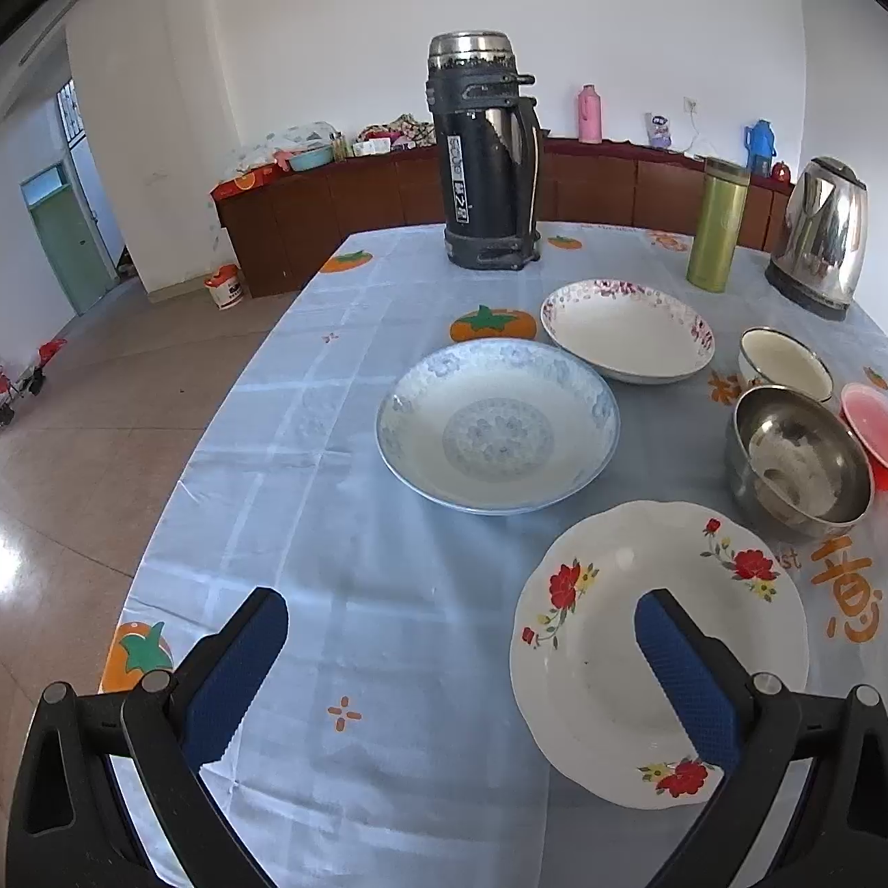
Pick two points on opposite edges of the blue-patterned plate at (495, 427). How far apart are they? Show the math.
True span: about 17.5 cm
Edges: (376, 426), (619, 426)
Span in the image = 619 - 376 = 243 px
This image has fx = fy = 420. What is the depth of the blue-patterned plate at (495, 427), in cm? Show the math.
Depth = focal length * true span / span in the image = 420 * 17.5 / 243 = 30.2 cm
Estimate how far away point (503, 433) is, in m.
0.320
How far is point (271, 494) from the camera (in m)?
0.311
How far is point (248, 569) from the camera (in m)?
0.270
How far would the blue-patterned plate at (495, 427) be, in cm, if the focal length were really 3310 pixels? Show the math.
Depth = focal length * true span / span in the image = 3310 * 17.5 / 243 = 238.4 cm
